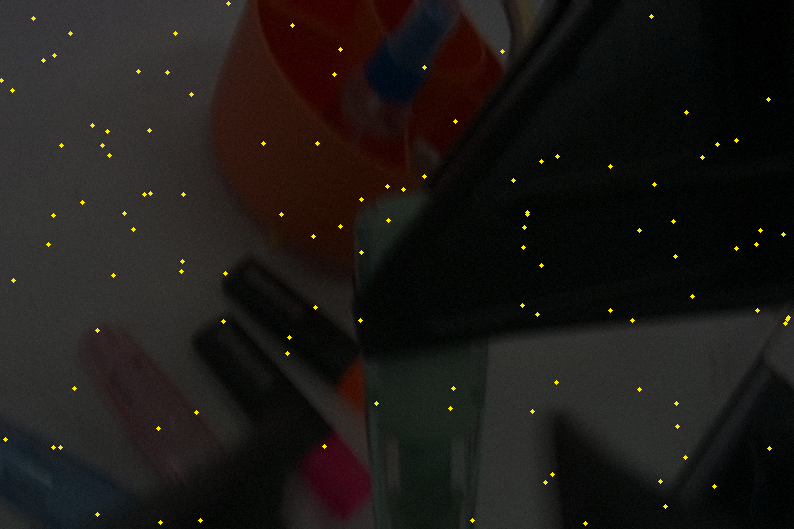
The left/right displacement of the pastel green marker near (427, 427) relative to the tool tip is 3 mm to the right.
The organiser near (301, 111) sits 192 mm from the gripper's fingertips.
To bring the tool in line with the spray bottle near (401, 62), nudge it left.
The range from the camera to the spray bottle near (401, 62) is 262 mm.
